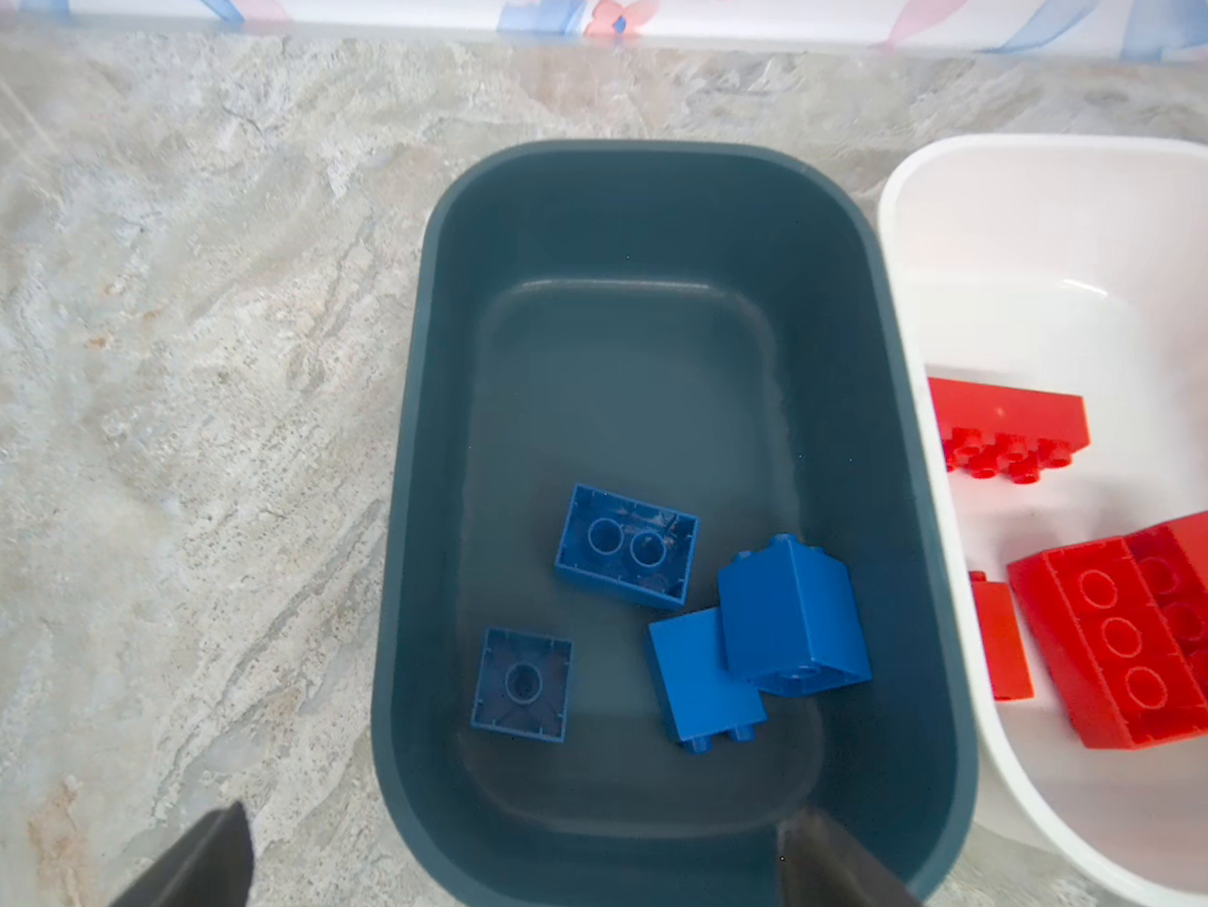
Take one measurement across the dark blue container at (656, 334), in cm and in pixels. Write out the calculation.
True size: about 16.3 cm
Edge pixels: (390, 531), (939, 551)
Size in the image = sqrt((939 - 390)^2 + (551 - 531)^2) = 549 px
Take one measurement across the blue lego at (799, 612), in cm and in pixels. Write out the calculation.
True size: about 4.4 cm
Edge pixels: (723, 630), (853, 601)
Size in the image = sqrt((853 - 723)^2 + (630 - 601)^2) = 133 px
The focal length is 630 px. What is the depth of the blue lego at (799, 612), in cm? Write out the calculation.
Depth = focal length * true size / size in the image = 630 * 4.4 / 133 = 20.8 cm
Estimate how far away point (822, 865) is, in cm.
8.2
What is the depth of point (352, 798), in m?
0.227
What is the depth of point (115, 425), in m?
0.279
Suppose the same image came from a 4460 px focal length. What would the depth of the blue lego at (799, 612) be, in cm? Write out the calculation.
Depth = focal length * true size / size in the image = 4460 * 4.4 / 133 = 147.5 cm
